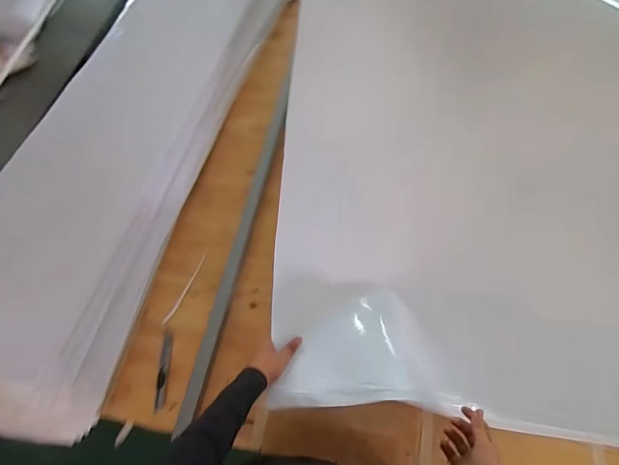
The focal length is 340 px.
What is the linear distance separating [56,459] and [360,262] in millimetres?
1190

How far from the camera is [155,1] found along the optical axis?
40.92 inches

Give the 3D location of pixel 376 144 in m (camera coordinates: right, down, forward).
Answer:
(0.144, -0.190, 0.731)

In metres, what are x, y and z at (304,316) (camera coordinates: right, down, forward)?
(-0.011, 0.170, 0.687)

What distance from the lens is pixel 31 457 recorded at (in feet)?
3.397

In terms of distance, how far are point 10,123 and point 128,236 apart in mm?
519

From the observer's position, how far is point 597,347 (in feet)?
2.348

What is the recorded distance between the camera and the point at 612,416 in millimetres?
682

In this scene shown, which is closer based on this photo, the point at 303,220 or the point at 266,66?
the point at 303,220

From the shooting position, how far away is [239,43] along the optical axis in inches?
38.31

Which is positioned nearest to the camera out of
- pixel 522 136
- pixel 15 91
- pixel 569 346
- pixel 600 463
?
pixel 600 463

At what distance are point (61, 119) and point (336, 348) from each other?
926 millimetres

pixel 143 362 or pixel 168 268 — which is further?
pixel 168 268

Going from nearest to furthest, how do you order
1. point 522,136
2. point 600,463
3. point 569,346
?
point 600,463
point 569,346
point 522,136

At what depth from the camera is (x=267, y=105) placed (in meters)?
1.017

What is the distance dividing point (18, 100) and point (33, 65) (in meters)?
0.153

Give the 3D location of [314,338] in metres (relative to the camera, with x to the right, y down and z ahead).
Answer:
(0.011, 0.213, 0.681)

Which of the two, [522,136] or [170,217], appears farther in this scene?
[522,136]

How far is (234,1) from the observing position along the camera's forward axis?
1.234 meters

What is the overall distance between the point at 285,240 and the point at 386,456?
1.504ft

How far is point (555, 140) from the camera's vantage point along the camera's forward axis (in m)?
1.052

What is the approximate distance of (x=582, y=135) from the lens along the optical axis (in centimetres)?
102.7

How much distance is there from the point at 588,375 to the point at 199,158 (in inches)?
40.00
